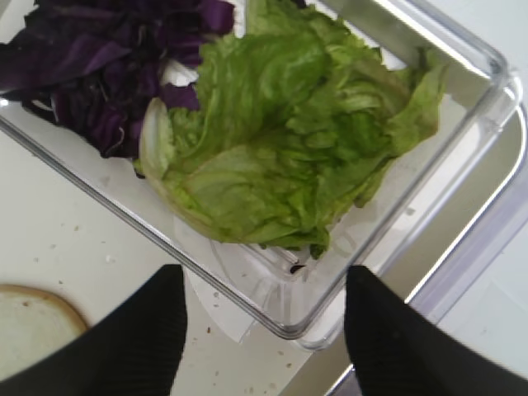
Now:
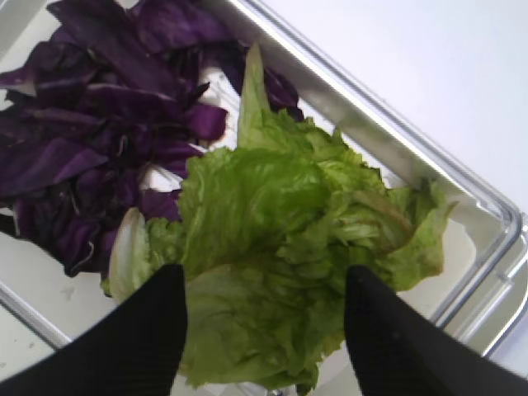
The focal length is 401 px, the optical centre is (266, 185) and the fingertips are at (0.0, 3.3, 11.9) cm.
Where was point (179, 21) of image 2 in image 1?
out of view
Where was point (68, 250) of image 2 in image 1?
[102, 137]
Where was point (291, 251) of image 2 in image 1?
[300, 121]
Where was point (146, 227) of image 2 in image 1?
[168, 114]
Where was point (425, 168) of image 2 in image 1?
[421, 41]
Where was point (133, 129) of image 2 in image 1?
[150, 23]
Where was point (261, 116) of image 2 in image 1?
[266, 4]
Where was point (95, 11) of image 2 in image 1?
out of view
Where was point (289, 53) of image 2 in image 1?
out of view
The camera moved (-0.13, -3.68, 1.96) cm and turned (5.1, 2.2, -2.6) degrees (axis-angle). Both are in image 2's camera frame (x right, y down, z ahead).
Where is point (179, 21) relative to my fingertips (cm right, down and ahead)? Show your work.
Same point in image 1: out of view, so can't triangulate
Depth by eye ≈ 16.1 cm
Right of the camera = (x - centre x) · depth / focal length = (179 - 266) · 16.1 / 401 = -3.5 cm
Down from the camera = (y - centre y) · depth / focal length = (21 - 185) · 16.1 / 401 = -6.6 cm
Offset = (right, down, depth) - fingertips = (-3.5, -6.6, 16.1) - (0.0, 3.3, 11.9) = (-3.5, -9.9, 4.2) cm
Between the fingers? no
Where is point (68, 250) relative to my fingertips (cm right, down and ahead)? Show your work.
Same point in image 1: (102, 137)
Lens distortion: small
Corrected for the turn = (102, 137) rotated by (-5.1, -2.2, 2.6) degrees = (87, 165)
Disparity in y = 165 - 250 = -85 px
Pixels from centre = 165 - 185 = -20 px
Depth = (focal length · move down - pixels from centre · move ahead) / disparity = (401 · (-3.68) - (-20) · 1.96) / (-85) = (-1475.68 - (-39.2)) / (-85) = -1436.48 / (-85) = 16.9 cm
Right of the camera = (x - centre x) · depth / focal length = (68 - 266) · 16.9 / 401 = -8.3 cm
Down from the camera = (y - centre y) · depth / focal length = (250 - 185) · 16.9 / 401 = 2.7 cm
Offset = (right, down, depth) - fingertips = (-8.3, 2.7, 16.9) - (0.0, 3.3, 11.9) = (-8.3, -0.6, 5.0) cm
Between the fingers? no
